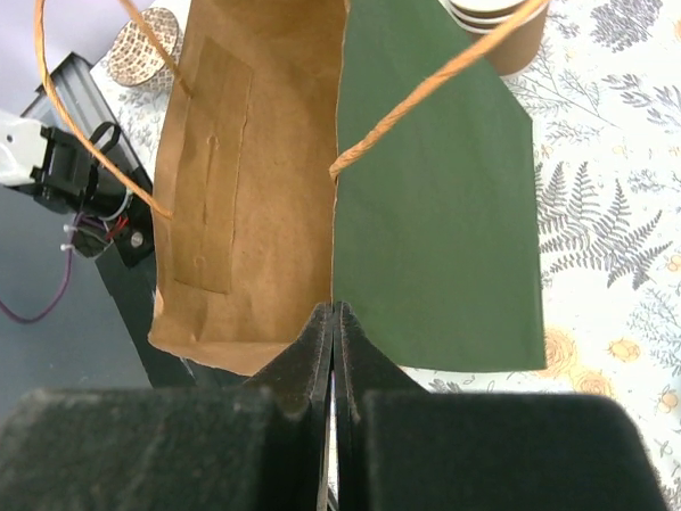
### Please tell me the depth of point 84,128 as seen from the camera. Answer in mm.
684 mm

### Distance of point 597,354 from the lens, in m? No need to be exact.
0.36 m

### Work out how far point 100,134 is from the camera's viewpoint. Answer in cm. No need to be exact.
61 cm

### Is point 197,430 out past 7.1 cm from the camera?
no

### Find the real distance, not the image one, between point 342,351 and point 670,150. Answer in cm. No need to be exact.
41 cm

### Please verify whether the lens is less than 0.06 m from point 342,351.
no

